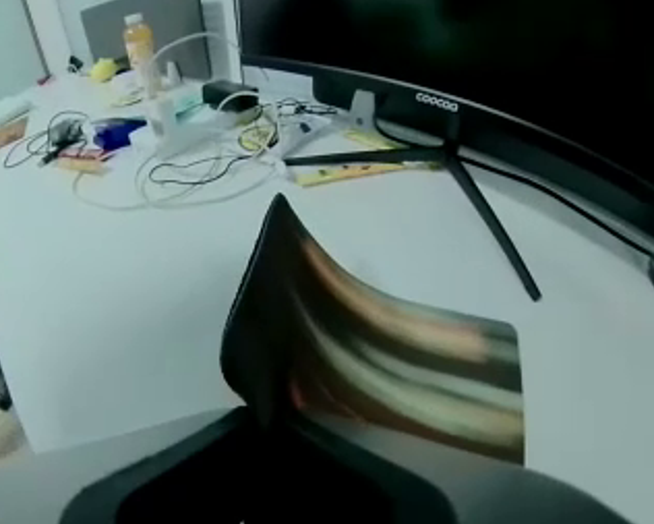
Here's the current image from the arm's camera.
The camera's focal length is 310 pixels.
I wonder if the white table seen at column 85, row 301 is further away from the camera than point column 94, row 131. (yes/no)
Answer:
no
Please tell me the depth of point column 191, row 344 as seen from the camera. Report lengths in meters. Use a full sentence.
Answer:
Point column 191, row 344 appears at a camera distance of 0.219 m.
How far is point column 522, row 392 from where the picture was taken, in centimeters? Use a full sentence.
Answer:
Point column 522, row 392 appears at a camera distance of 20.9 cm.
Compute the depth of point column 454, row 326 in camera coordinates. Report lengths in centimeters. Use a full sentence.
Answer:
Along the camera's viewing axis, point column 454, row 326 is 24.6 cm out.
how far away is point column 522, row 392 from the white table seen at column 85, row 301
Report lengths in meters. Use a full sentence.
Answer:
From the white table seen at column 85, row 301 to point column 522, row 392 it is 0.371 m.
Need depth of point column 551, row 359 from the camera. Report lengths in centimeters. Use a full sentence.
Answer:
In camera coordinates, point column 551, row 359 has a depth of 23.0 cm.
